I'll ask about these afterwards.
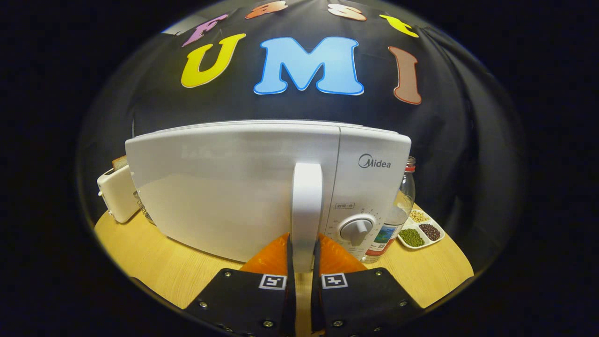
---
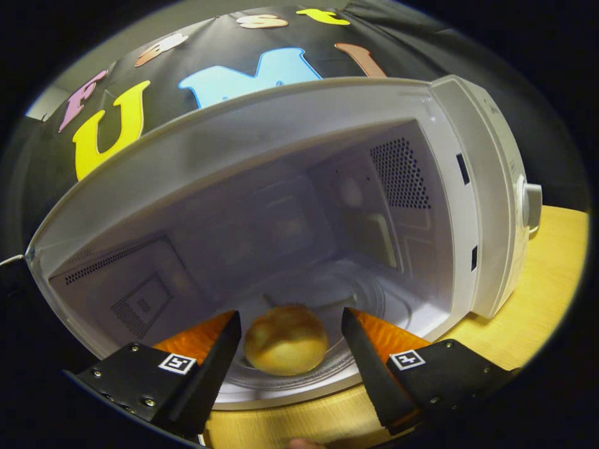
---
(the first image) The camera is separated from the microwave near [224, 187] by 12.1 centimeters.
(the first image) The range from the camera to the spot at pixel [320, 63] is 35.0 centimeters.
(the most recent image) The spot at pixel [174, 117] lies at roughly 33.6 centimeters from the camera.
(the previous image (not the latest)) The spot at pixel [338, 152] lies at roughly 10.9 centimeters from the camera.
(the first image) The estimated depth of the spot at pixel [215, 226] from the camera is 14.3 centimeters.
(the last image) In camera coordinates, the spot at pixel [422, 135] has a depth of 9.3 centimeters.
